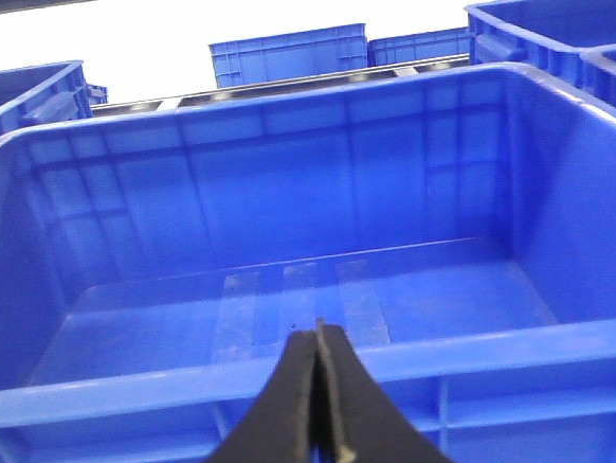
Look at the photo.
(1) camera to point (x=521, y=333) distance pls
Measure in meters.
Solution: Approx. 0.155 meters
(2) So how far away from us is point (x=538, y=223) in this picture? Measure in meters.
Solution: Approx. 0.393 meters
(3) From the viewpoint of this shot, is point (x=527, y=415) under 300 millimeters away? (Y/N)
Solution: Y
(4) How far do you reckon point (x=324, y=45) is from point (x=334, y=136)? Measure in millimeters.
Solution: Approx. 972 millimeters
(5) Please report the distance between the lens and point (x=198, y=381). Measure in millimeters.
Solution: Approx. 160 millimeters
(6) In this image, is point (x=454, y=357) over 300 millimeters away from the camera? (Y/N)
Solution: N
